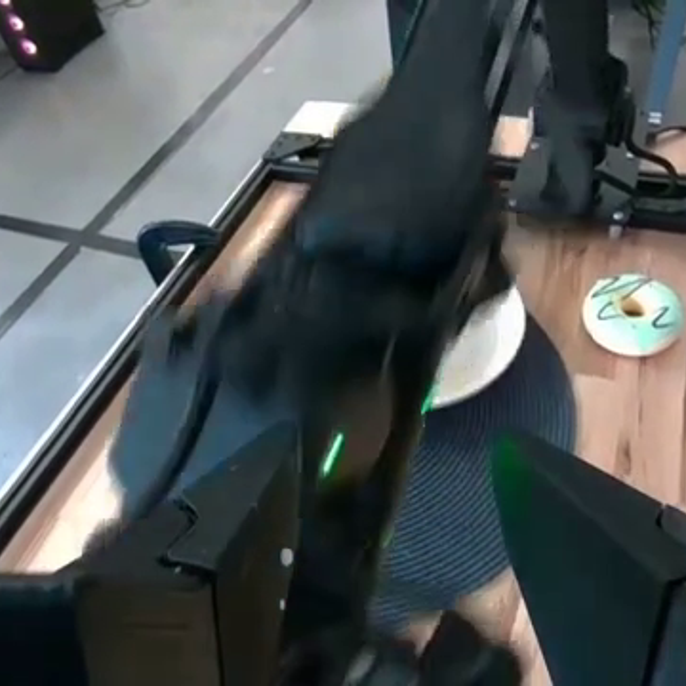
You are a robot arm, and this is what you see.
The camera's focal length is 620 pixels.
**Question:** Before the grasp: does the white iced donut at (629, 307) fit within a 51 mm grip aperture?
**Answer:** no

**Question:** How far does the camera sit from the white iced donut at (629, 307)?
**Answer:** approx. 554 mm

